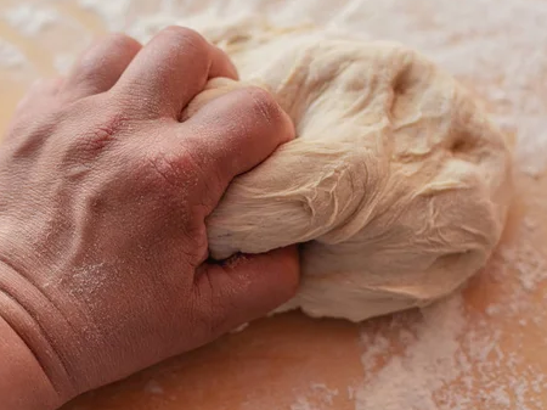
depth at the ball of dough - 48 cm
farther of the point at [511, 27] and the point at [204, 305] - the point at [511, 27]
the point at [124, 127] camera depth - 48 cm
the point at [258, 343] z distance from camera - 52 cm
